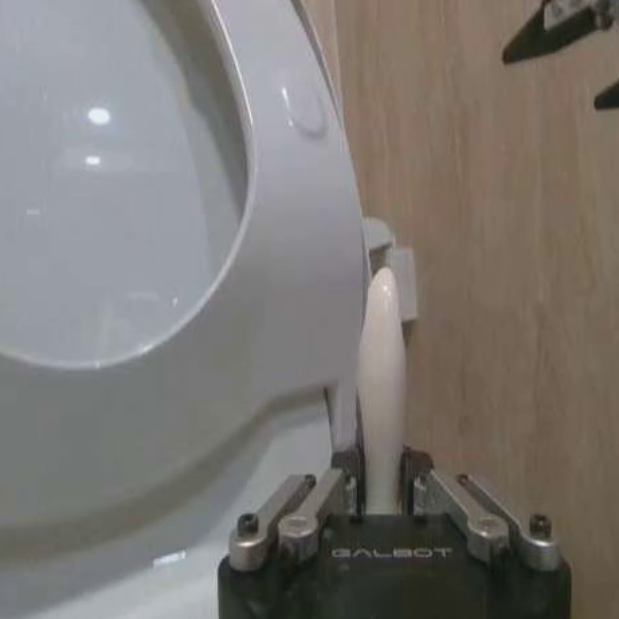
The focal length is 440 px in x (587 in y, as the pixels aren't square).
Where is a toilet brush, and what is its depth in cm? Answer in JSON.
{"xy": [383, 390], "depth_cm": 17.9}
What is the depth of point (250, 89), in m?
0.303
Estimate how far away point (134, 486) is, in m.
0.238
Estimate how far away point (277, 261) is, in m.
0.282
